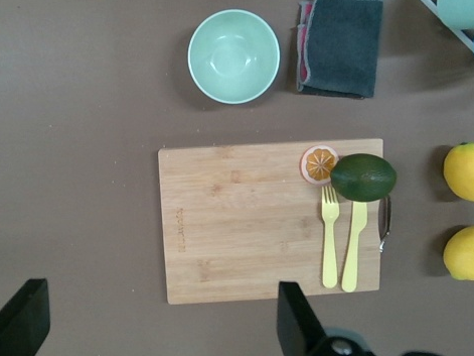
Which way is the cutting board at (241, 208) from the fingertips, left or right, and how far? 85mm to the right
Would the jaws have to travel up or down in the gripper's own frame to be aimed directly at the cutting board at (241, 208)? down
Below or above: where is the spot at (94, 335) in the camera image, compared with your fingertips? below
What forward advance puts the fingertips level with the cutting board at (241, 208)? 402mm
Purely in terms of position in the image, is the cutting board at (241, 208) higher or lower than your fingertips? higher
